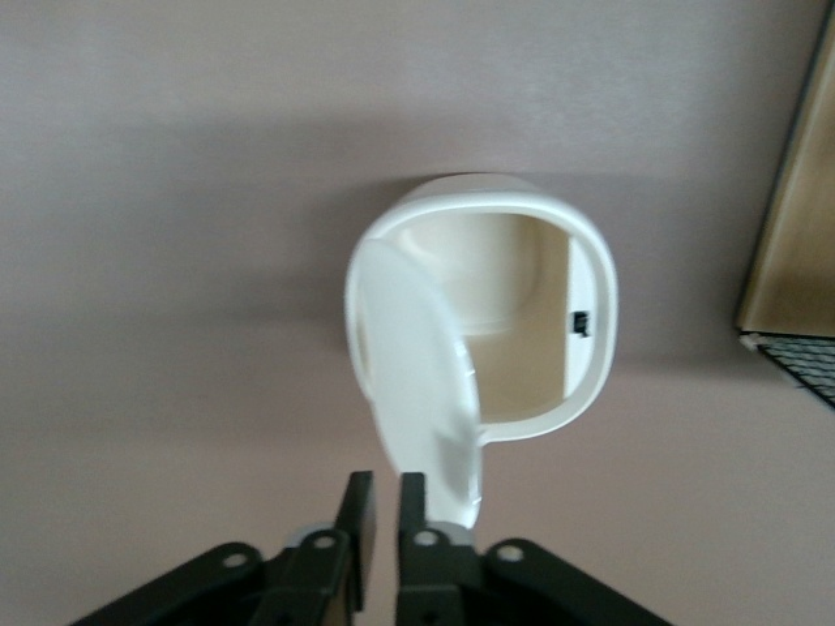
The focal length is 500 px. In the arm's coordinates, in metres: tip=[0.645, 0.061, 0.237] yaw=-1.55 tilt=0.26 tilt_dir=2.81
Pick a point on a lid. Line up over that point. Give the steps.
Lid: pixel (415, 372)
Spot straight below the gripper: (409, 404)
Error right in the image ≈ 0.003 m
Error up in the image ≈ 0.014 m
Image right, in the arm's axes = (cos(yaw), sin(yaw)) = (cos(-1.55), sin(-1.55)) = (0.021, -1.000)
Image up, in the arm's axes = (-sin(yaw), cos(yaw)) = (1.000, 0.021)
Move = error right * image right + error up * image up = 0.003 * (0.021, -1.000) + 0.014 * (1.000, 0.021) = (0.014, -0.003) m
Target = tip + move = (0.645, 0.061) + (0.014, -0.003) = (0.659, 0.058) m
Length of the move = sqrt(0.014^2 + (-0.003)^2) = 0.014 m
Already lined up (within 0.02 m)? 0.014 < 0.02, so yes
